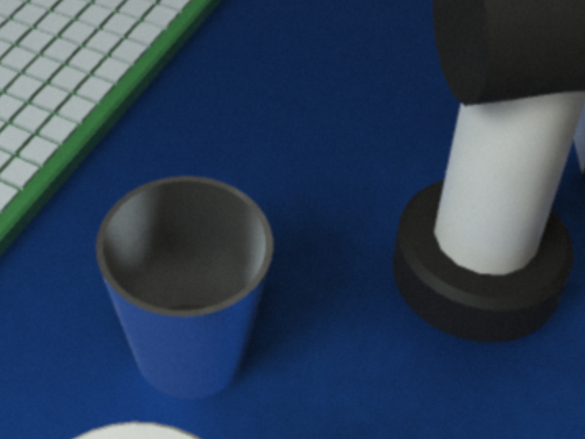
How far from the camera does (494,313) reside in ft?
1.68

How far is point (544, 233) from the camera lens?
1.752 feet

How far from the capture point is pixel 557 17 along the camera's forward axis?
39.5 cm

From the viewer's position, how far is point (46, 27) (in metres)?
0.65

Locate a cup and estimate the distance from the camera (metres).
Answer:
(185, 269), 0.518 metres

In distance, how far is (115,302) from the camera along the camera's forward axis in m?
0.45
